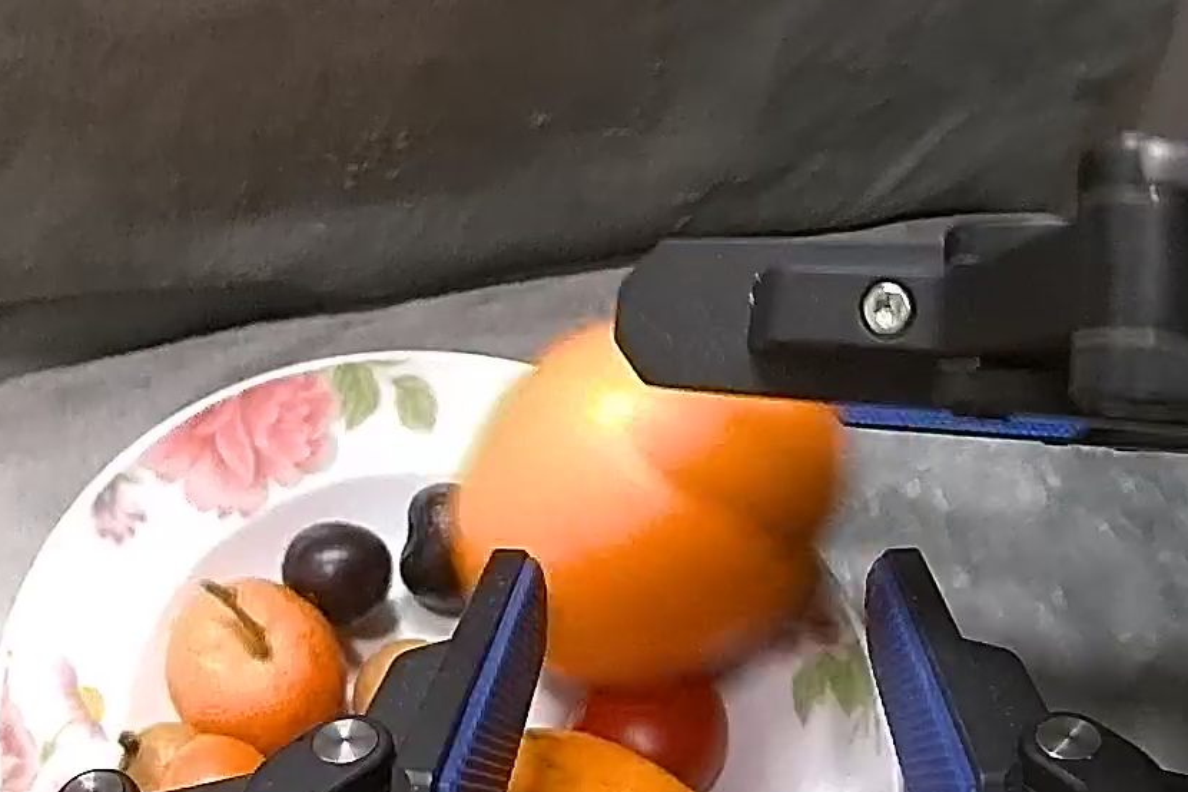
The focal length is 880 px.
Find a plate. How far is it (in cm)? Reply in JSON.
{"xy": [347, 436], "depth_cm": 19.0}
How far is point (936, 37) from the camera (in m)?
0.29
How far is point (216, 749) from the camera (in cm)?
11.8
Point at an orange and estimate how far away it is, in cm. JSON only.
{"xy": [672, 514], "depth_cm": 13.8}
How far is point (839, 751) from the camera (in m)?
0.17
